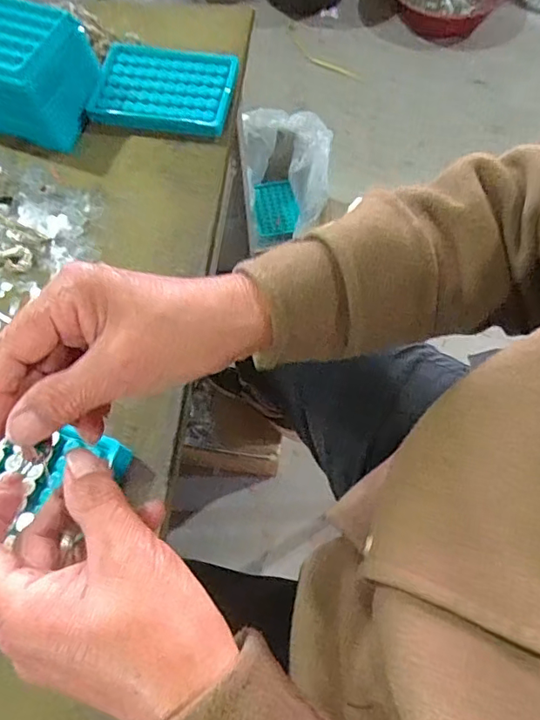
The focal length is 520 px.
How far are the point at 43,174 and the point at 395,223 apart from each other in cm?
35.6

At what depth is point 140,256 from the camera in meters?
0.451

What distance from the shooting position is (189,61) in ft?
1.695

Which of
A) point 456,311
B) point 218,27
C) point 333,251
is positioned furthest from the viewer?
point 218,27

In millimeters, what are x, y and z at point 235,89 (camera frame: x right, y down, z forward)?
(-34, -269, 516)

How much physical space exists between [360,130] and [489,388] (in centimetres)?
131.7

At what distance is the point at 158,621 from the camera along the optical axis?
0.638 feet

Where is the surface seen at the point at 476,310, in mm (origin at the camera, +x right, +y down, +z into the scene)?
(120, -28, 300)

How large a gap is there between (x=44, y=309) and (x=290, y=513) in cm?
89.5

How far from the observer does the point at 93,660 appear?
19.3 centimetres

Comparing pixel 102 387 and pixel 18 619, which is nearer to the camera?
pixel 18 619

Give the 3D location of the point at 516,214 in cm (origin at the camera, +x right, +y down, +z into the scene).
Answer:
(13.6, -8.0, 28.6)

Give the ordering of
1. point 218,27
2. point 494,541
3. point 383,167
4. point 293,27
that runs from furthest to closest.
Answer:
1. point 293,27
2. point 383,167
3. point 218,27
4. point 494,541

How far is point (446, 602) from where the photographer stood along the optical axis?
0.214 metres

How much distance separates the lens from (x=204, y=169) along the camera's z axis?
1.584 feet

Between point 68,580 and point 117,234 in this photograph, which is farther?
point 117,234

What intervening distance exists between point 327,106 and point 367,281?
139.4 cm

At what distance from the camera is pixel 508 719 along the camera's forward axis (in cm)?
17.7

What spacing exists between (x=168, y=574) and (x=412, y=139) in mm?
1419

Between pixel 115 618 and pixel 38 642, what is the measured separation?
0.031 metres

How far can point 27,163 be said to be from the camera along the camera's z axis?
0.482 m

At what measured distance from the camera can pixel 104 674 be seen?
0.632 feet

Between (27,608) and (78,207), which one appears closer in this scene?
(27,608)
